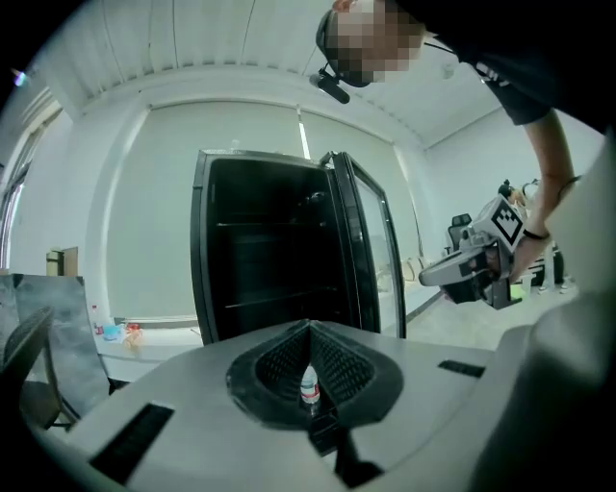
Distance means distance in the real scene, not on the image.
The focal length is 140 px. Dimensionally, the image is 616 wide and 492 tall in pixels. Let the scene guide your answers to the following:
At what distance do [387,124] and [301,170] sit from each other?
2605mm

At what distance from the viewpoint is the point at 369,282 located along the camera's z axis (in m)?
0.34

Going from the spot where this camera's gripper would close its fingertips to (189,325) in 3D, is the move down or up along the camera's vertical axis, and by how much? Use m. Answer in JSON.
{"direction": "down", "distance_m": 0.474}

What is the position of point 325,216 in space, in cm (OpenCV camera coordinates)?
(5.8, -9.4, 43.2)

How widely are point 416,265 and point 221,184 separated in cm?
187.1

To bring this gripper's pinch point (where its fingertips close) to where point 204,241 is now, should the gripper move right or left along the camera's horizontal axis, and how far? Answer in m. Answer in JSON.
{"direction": "left", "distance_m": 0.211}

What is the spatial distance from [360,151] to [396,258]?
170.8 cm

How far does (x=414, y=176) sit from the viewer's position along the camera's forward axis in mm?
1945

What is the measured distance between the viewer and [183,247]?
85.2 centimetres

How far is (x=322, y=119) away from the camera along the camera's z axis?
1.49 metres

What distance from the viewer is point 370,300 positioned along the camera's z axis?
338 mm

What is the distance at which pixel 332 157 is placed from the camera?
0.40 meters

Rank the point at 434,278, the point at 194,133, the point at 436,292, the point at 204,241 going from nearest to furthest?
the point at 434,278, the point at 204,241, the point at 194,133, the point at 436,292

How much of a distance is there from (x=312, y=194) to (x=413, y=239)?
2021 millimetres

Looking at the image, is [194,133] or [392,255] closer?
[392,255]

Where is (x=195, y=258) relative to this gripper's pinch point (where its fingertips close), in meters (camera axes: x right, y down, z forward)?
(-0.223, -0.033, 0.131)

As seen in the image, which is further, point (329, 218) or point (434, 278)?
point (329, 218)

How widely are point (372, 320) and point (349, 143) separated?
2.01m

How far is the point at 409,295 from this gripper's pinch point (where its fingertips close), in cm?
164.3

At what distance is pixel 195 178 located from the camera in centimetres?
25.7

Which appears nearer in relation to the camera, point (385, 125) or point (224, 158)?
point (224, 158)

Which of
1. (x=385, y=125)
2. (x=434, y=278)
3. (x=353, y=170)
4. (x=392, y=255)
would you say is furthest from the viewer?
(x=385, y=125)

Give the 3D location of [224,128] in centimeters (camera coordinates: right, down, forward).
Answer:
(-79.2, -115.7, 105.0)

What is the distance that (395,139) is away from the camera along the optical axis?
1.94 metres

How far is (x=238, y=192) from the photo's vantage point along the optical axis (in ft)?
1.24

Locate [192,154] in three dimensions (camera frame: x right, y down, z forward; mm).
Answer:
(-981, -809, 927)

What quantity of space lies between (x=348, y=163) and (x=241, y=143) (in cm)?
124.6
